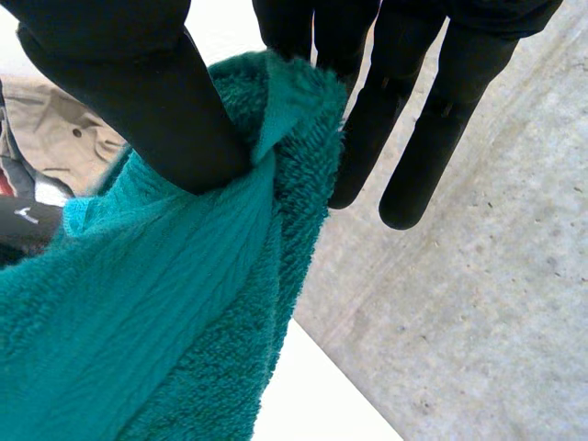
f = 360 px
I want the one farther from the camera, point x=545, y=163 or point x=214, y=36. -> point x=214, y=36
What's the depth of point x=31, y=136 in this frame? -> 0.560 m
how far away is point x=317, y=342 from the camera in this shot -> 0.765 m
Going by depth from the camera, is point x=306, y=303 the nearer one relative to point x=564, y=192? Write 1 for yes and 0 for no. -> 0
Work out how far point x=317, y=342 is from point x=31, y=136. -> 0.638 m
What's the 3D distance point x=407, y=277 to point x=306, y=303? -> 0.227 m
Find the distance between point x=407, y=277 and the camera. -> 0.686 m
